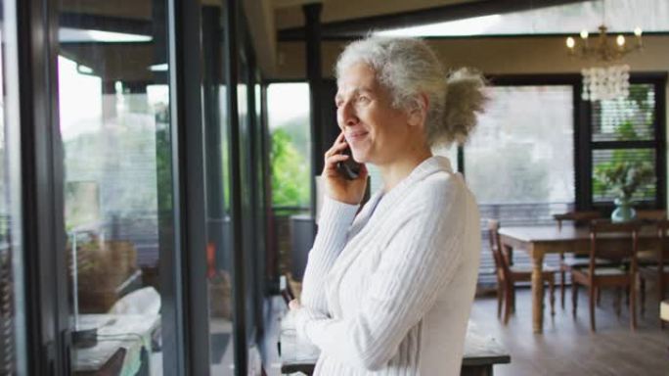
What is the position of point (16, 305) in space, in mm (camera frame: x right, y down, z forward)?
(-504, 187, 1144)

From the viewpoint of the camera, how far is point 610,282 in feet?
21.2

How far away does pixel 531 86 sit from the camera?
8.58 meters

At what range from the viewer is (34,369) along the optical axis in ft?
3.91

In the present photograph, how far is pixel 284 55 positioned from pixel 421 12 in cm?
177

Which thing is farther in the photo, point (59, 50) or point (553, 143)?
point (553, 143)

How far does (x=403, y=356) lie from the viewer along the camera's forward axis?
50.1 inches

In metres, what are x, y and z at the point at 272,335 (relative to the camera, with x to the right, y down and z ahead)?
(-0.56, 1.32, 6.50)

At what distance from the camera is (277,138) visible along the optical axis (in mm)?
8414

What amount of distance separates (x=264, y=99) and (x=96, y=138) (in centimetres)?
651

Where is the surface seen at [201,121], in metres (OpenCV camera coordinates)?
(-0.47, -0.23, 2.55)

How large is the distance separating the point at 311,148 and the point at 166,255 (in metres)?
4.59

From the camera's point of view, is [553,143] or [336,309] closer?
[336,309]

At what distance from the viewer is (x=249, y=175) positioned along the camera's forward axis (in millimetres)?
5629

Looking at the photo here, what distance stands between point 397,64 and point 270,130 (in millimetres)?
7050

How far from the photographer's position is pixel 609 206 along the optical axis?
8.67 meters

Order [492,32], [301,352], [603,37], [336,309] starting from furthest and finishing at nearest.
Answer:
[492,32]
[603,37]
[301,352]
[336,309]

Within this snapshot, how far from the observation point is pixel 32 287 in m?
1.18

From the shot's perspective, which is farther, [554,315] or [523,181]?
[523,181]

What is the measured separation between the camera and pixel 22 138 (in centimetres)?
115

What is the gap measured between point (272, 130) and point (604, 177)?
3678 millimetres

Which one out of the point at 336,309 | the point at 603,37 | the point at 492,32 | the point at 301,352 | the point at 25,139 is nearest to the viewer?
the point at 25,139

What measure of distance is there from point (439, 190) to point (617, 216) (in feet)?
20.2
